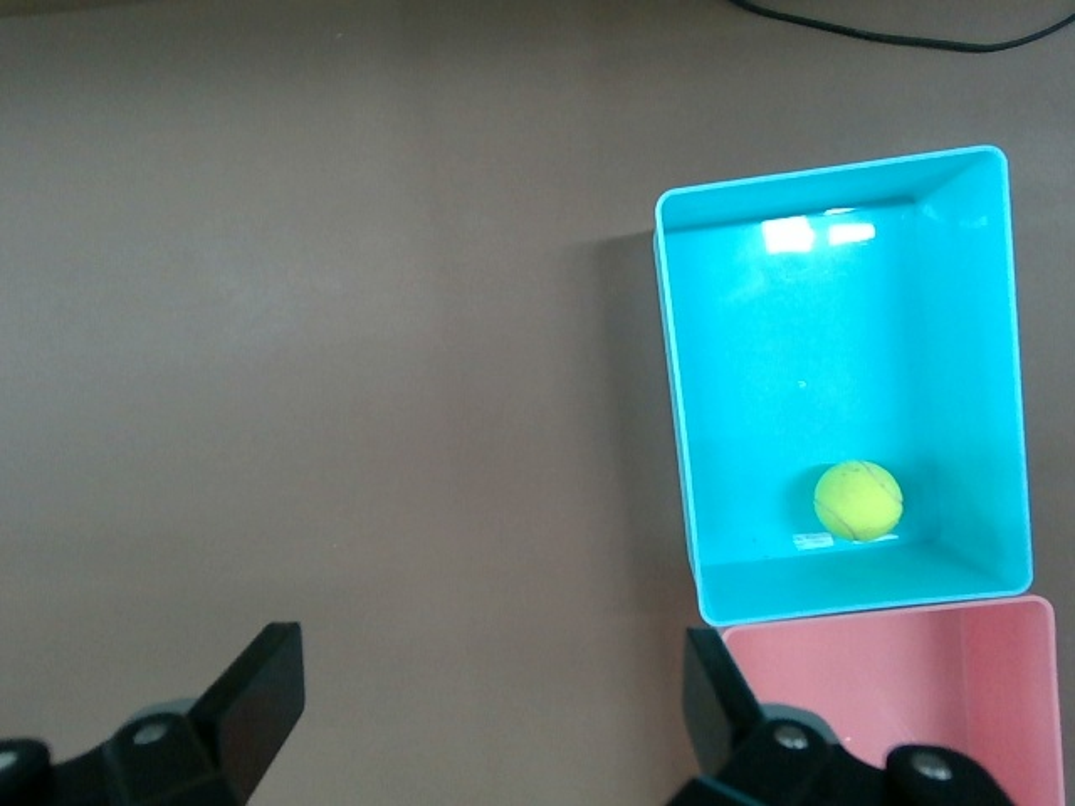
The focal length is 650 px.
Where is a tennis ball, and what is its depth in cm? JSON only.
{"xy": [857, 494], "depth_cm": 51.2}
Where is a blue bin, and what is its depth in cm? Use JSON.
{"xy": [837, 301], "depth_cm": 55.6}
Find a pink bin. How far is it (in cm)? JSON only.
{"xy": [953, 675], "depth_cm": 57.5}
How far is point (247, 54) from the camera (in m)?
0.56
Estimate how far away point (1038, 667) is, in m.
0.49
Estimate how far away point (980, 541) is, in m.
0.51
